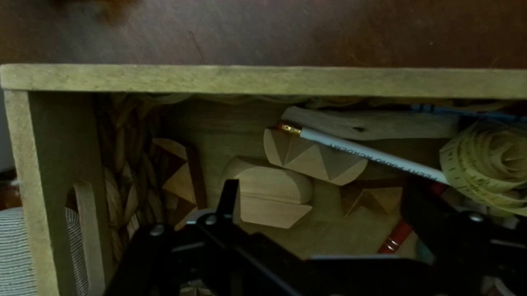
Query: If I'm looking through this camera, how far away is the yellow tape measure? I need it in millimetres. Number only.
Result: 174
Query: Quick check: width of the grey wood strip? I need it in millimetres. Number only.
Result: 20
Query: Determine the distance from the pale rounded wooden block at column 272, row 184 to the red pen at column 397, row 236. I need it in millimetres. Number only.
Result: 107
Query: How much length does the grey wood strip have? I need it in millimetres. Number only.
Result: 110
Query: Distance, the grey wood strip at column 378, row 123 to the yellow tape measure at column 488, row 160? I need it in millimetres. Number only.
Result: 65
